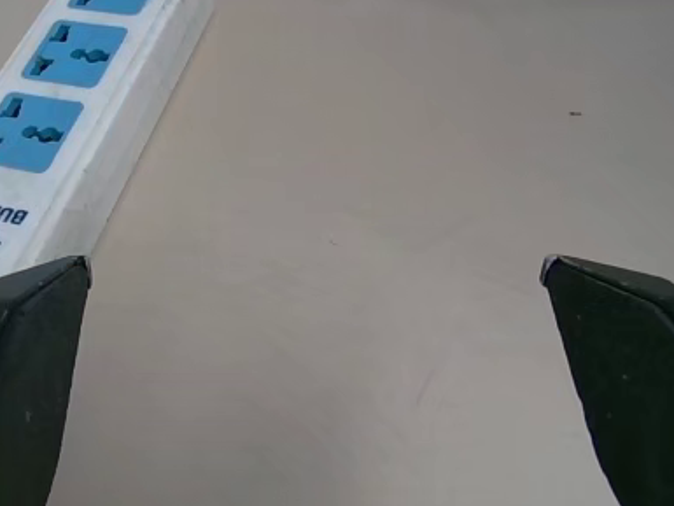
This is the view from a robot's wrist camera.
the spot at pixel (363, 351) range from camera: 22.6 centimetres
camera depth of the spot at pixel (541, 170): 25.6 centimetres
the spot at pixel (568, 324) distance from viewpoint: 10.3 centimetres
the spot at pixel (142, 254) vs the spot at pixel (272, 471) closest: The spot at pixel (272, 471)
